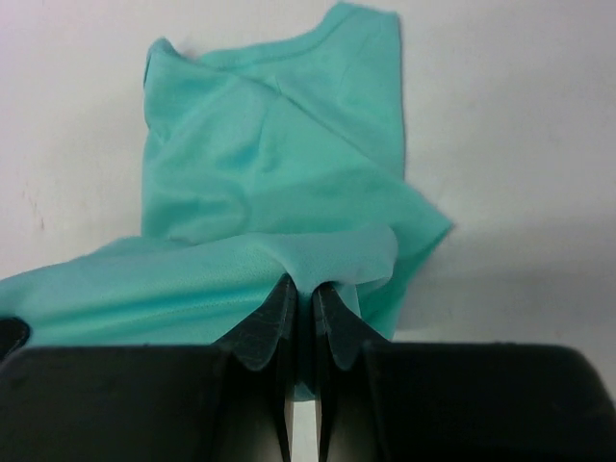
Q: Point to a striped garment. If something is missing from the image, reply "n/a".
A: n/a
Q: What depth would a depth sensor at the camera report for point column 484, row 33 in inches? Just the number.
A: 9.0
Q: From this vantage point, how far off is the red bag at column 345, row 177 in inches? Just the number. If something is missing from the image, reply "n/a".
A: n/a
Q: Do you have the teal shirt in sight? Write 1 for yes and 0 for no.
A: 1
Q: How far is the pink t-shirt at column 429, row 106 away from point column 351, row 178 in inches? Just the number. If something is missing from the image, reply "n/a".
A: n/a
